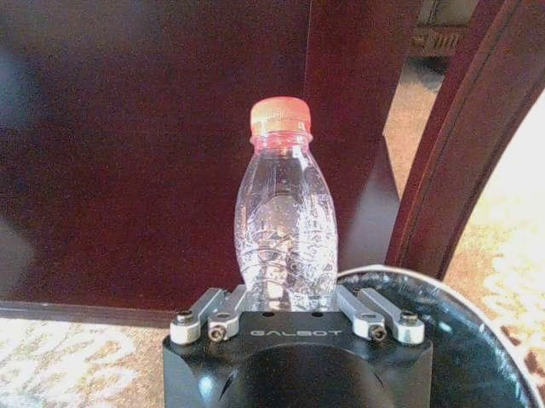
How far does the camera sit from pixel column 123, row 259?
0.58 meters
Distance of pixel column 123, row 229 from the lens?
0.63 meters
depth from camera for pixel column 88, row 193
0.69 meters
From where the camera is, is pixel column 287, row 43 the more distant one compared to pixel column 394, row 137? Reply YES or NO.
NO
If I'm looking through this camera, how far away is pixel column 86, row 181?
0.71 meters
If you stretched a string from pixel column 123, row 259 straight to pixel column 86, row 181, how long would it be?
0.23 meters
